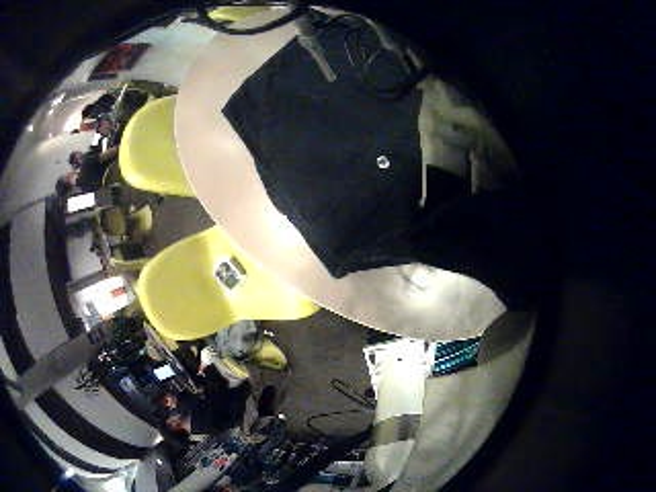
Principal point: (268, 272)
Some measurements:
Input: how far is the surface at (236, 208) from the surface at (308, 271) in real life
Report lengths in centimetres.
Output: 13.9
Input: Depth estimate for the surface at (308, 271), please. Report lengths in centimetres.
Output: 19.2
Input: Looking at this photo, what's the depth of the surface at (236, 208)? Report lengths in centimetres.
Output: 21.6
